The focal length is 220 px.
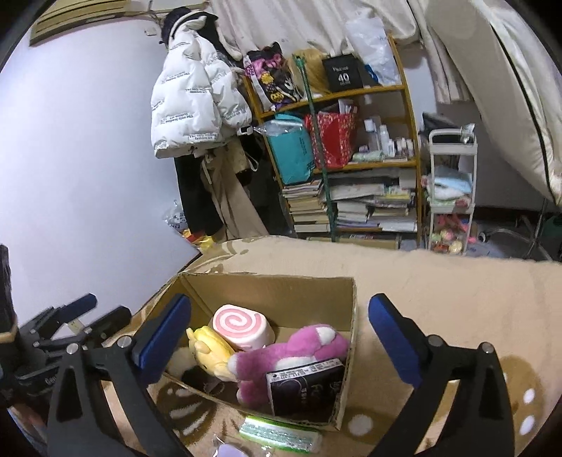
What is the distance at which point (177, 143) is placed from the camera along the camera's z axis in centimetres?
69.4

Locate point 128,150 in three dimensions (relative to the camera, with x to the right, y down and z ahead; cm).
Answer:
(-85.2, -46.5, 94.1)

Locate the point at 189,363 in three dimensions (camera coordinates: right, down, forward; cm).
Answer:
(-12.2, 17.7, 23.8)

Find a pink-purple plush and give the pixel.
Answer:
(292, 355)

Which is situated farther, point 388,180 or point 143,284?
point 143,284

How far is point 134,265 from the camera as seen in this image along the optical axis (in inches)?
40.34

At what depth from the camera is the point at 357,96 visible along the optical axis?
2.774ft

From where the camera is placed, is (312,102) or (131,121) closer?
(312,102)

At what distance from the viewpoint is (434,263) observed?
1.030 ft

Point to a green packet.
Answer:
(279, 431)

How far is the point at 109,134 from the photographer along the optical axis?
0.83 metres

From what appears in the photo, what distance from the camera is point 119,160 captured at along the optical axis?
35.69 inches

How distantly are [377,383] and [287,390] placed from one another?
0.435ft

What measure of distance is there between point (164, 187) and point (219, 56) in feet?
2.64

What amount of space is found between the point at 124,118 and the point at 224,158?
2.253 feet

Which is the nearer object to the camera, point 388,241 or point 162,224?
point 388,241

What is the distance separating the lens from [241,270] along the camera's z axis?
0.47 metres

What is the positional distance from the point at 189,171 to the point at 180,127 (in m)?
0.33

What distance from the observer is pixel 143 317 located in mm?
415
